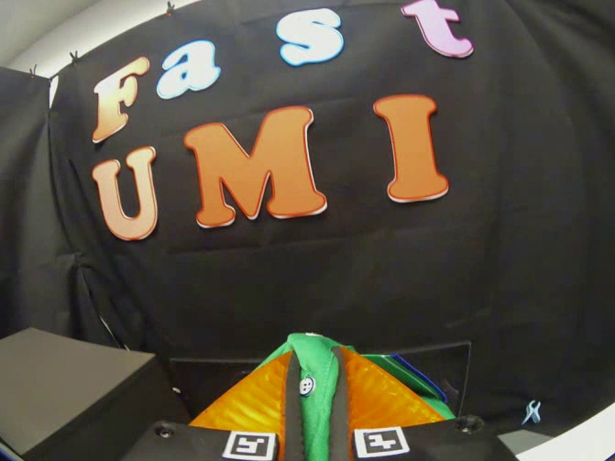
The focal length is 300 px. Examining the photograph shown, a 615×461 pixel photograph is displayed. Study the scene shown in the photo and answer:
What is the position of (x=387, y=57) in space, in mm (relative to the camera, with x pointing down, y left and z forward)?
(-556, -219, 686)

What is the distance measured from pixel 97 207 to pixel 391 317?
1.130m

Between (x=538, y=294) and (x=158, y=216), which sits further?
(x=158, y=216)

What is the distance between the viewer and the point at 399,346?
31.04 inches

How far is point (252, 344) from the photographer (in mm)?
898

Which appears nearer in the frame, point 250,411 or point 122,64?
point 250,411

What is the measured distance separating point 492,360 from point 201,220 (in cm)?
105.6

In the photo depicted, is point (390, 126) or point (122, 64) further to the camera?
point (122, 64)

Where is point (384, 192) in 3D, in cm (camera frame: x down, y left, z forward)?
(-10.9, -19.3, 73.3)

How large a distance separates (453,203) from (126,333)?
1347mm

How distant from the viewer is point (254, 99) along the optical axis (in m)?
0.771

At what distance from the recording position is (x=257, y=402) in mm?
91

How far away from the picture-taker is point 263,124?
77.2 centimetres

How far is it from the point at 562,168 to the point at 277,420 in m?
0.967

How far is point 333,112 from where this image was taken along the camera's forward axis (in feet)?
2.405

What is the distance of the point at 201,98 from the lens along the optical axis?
2.640 ft

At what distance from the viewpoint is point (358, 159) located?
2.410 ft

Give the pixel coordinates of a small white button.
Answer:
[306, 386]
